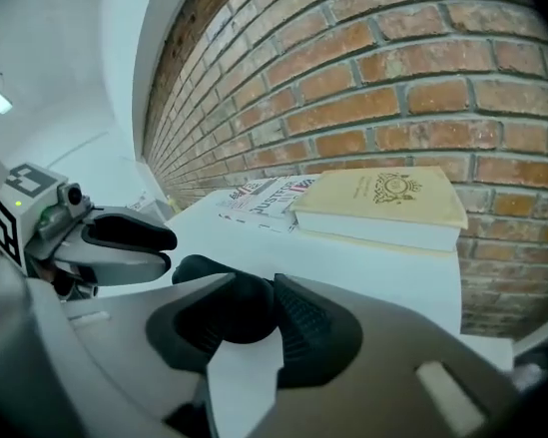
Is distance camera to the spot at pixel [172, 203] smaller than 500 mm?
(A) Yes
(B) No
(B) No
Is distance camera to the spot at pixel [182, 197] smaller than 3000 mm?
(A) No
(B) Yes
(B) Yes
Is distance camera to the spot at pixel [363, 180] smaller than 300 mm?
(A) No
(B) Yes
(B) Yes
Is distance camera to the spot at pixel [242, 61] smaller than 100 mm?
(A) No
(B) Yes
(A) No
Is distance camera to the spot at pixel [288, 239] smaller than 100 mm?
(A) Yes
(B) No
(B) No
